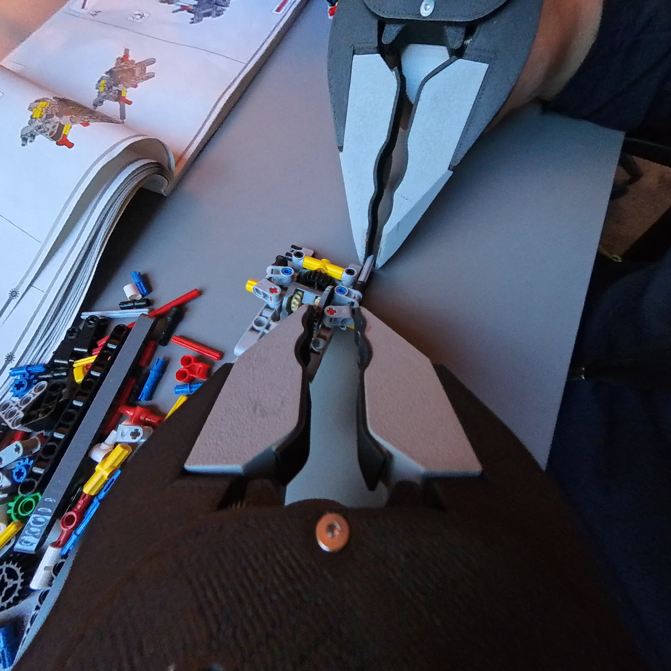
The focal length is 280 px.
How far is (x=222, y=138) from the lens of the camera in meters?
0.218

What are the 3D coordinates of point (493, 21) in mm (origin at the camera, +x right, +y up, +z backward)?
(65, 130, -117)

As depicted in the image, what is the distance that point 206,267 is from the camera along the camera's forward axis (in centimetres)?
18.5

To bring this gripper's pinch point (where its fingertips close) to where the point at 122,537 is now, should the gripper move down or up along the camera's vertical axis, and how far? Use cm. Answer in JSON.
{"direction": "down", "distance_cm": 5.3}

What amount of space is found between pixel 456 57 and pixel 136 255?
20.7cm

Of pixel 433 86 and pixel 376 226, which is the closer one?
pixel 433 86

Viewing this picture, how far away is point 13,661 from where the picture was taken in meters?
0.122

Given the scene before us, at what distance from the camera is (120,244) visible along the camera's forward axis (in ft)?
0.616

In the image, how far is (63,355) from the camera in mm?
158

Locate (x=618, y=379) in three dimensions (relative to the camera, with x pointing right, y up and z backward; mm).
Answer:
(155, -24, -154)

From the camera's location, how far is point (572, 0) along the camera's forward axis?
156 mm

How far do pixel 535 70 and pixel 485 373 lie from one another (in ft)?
0.581

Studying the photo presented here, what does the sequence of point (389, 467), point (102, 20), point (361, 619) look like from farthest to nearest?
point (102, 20), point (389, 467), point (361, 619)

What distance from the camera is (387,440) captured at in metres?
0.070

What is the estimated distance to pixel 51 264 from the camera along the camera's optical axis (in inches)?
6.46

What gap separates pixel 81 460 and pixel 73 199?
0.466 ft

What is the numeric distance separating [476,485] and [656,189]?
167.1 cm

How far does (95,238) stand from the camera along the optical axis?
0.167 meters

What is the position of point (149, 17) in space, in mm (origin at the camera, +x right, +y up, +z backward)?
(-167, 285, -253)

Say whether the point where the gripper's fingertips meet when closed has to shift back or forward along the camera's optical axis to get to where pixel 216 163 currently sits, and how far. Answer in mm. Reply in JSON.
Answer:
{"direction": "forward", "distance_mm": 58}

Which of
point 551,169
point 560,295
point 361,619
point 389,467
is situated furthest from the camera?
point 551,169

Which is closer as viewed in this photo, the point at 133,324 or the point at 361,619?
the point at 361,619

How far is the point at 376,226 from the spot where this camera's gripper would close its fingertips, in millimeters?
60

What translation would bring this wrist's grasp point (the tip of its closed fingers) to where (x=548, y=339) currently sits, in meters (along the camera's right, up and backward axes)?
(0.131, -0.017, -0.020)

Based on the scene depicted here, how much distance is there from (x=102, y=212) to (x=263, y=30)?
226 mm

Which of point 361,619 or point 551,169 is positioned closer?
point 361,619

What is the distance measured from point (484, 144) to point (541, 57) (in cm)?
6.1
